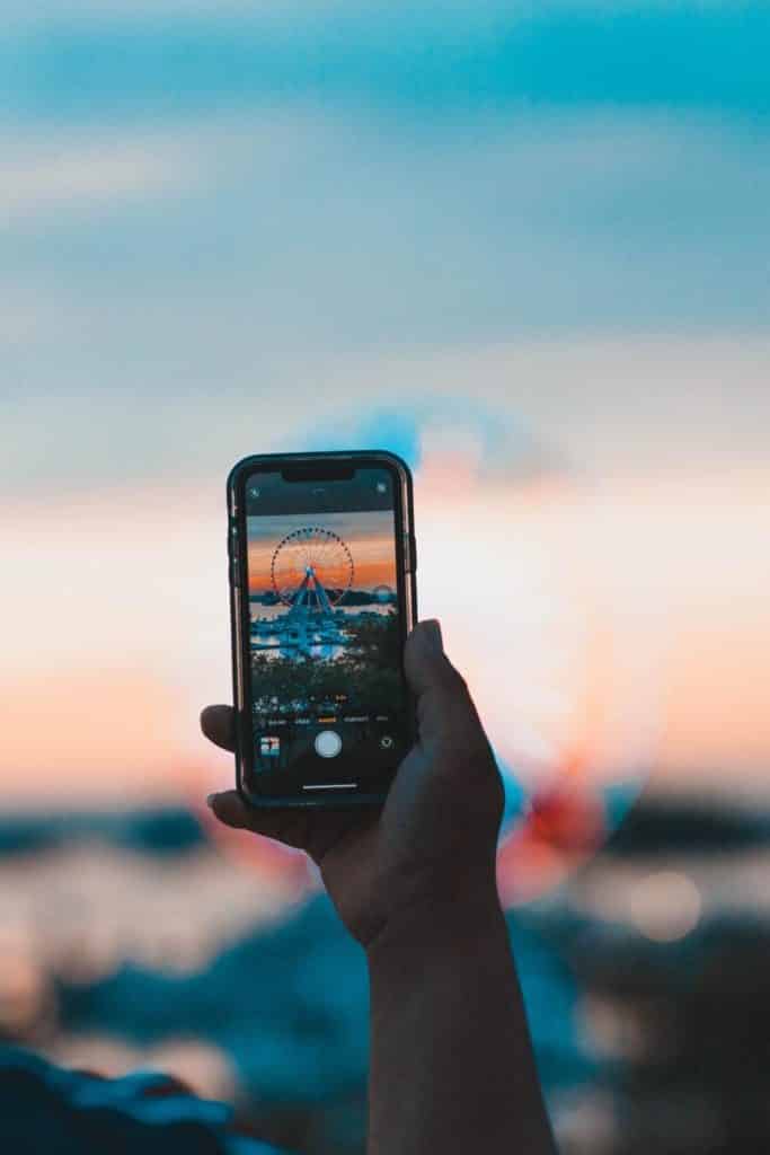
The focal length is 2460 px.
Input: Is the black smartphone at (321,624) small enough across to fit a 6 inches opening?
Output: yep
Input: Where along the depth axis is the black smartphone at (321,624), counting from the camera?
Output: 40.9 inches
